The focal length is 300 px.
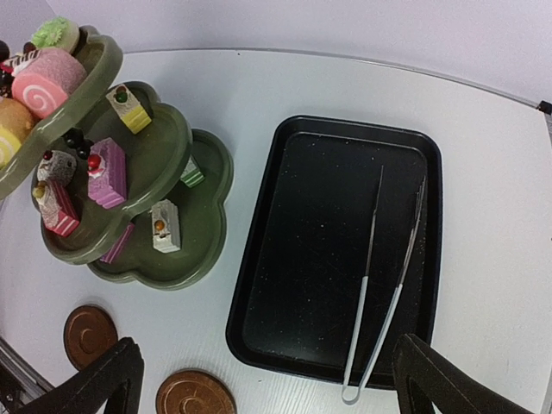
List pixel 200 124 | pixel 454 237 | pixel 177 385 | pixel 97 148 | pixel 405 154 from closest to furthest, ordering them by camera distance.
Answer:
pixel 97 148 < pixel 177 385 < pixel 454 237 < pixel 405 154 < pixel 200 124

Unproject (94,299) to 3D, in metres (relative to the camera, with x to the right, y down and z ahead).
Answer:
(-0.272, 0.143, 0.390)

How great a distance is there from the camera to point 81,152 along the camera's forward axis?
0.279 meters

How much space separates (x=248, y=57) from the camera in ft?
1.710

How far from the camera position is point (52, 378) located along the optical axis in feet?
1.146

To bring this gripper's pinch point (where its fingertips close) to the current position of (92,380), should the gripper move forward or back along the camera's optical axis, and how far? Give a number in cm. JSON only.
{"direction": "back", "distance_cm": 3.1}

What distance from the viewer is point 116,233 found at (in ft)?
0.851

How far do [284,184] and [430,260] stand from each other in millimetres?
221

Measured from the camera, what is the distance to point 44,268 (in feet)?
1.395

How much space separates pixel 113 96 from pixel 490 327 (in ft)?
1.826

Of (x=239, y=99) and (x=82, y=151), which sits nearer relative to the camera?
(x=82, y=151)

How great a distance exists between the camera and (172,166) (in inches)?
10.69

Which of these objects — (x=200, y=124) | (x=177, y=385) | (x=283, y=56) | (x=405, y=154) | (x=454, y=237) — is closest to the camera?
(x=177, y=385)

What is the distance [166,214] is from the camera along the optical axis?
0.382m

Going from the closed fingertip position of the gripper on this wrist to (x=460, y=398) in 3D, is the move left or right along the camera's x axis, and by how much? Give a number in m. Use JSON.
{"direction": "right", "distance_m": 0.049}

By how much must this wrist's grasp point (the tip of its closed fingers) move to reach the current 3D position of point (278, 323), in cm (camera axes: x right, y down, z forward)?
(1.1, 9.0, 25.0)

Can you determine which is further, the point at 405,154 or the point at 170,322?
the point at 405,154

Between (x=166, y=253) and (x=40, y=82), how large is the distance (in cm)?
28.5

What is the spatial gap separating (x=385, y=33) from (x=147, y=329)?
1.983ft

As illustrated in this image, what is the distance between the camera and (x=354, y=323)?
30.5cm

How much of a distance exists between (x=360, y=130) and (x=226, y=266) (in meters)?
0.268

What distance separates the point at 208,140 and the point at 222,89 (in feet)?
0.402

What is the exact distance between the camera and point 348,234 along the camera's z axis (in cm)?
37.1

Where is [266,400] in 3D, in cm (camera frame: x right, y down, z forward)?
(-0.5, 23.6, 31.0)

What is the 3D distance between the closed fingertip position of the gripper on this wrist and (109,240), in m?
0.225

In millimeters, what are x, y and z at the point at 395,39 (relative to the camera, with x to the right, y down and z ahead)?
(222, -298, 435)
